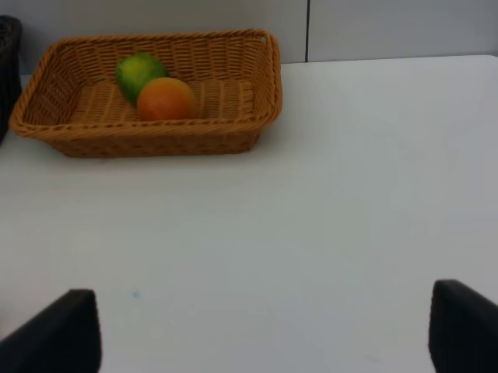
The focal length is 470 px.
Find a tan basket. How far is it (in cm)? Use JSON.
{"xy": [71, 108], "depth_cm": 60.7}
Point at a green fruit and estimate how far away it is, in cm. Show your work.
Location: (141, 67)
Opposite edges: (120, 89), (155, 58)
Size in pixels = sqrt((155 - 120)^2 + (89 - 58)^2) = 47 px
Actual size: about 5.6 cm
Distance = focal length * actual size / size in pixels = 470 * 5.6 / 47 = 56.0 cm
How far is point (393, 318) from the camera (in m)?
0.404
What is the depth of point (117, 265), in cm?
45.3
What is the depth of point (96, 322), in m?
0.118
